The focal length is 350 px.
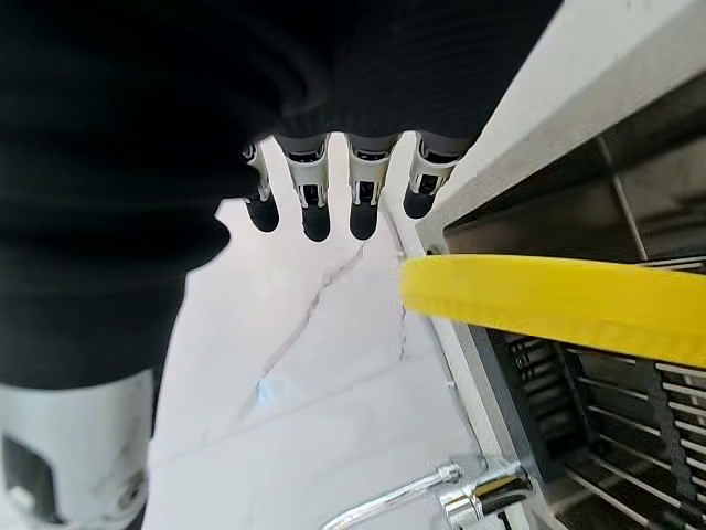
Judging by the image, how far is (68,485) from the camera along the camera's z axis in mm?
70

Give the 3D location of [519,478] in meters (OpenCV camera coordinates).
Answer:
(0.199, 0.215, 0.380)

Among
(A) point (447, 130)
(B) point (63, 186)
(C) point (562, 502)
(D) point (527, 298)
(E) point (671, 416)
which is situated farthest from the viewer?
(C) point (562, 502)

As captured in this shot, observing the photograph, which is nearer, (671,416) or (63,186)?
(63,186)

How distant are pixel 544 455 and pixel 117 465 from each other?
0.402m

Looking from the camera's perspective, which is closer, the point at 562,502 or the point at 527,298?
the point at 527,298

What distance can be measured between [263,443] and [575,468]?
14.13 inches

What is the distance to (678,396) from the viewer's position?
10.73 inches

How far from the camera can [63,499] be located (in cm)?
7.1

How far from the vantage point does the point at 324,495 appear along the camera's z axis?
1.538 feet

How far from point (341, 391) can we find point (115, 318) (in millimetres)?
439

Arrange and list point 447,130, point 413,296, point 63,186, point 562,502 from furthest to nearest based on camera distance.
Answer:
point 562,502
point 413,296
point 447,130
point 63,186

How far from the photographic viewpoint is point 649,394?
0.981 feet

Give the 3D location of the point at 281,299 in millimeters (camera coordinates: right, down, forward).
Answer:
(-77, 23, 468)

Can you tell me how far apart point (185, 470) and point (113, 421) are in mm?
471

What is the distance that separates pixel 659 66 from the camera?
0.137m

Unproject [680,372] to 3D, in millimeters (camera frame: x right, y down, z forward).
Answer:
(264, 69, 264)

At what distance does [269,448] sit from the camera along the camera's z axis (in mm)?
464

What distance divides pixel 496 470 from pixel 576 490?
8.3 cm

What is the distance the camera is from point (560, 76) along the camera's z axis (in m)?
0.188

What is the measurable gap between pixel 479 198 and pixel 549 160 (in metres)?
0.093

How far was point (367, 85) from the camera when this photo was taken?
7.0cm

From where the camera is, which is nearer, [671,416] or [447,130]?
[447,130]
